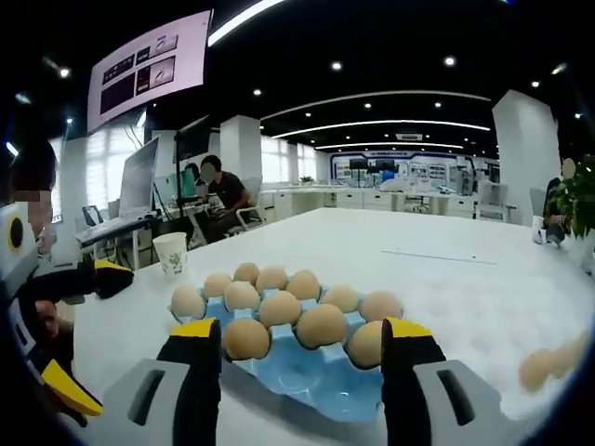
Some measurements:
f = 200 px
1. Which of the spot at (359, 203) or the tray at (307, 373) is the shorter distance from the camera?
Looks like the tray at (307, 373).
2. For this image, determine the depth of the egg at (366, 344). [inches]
Maybe 4.9 in.
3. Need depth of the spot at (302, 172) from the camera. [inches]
That's 238.7 in.
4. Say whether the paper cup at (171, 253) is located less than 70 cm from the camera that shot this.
Yep
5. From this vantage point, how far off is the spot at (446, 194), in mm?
The camera is 2113 mm from the spot at (446, 194).
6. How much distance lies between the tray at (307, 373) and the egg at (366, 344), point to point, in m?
Close to 0.051 m.
